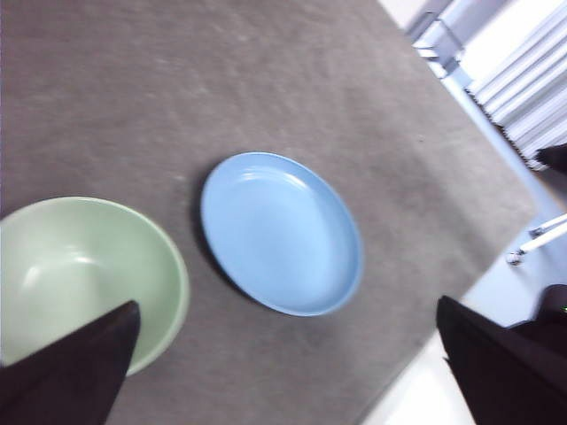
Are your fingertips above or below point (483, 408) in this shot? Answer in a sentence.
In the shot, the fingertips are above point (483, 408).
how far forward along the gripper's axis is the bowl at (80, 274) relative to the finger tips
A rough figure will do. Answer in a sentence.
The forward offset of the bowl at (80, 274) from the gripper's fingertips along the tool axis is 18 centimeters.
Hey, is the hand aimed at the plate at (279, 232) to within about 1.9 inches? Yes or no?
No
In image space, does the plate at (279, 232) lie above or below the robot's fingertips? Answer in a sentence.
The plate at (279, 232) appears above the robot's fingertips in the picture.
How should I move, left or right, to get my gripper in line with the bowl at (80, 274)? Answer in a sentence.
The bowl at (80, 274) lies to the gripper's left.
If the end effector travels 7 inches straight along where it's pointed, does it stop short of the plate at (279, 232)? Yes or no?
Yes
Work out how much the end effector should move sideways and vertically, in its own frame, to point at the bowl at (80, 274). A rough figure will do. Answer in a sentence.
The in-plane displacement from the gripper axis to the bowl at (80, 274) amounts to 17 centimeters left and 9 centimeters down.
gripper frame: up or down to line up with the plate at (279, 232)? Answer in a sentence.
In the end effector's frame, the vertical direction toward the plate at (279, 232) is down.
